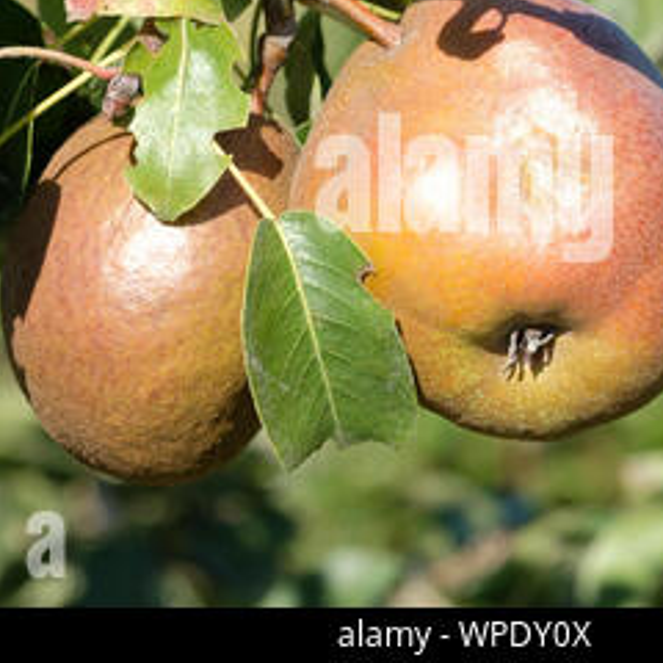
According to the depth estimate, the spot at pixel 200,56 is 0.36 m from the camera.
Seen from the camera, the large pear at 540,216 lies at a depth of 0.34 m.
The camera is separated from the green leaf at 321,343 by 0.35 m.
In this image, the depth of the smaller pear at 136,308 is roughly 0.36 m.
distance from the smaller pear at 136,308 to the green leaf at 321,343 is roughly 0.03 m
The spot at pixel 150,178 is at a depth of 0.35 m.
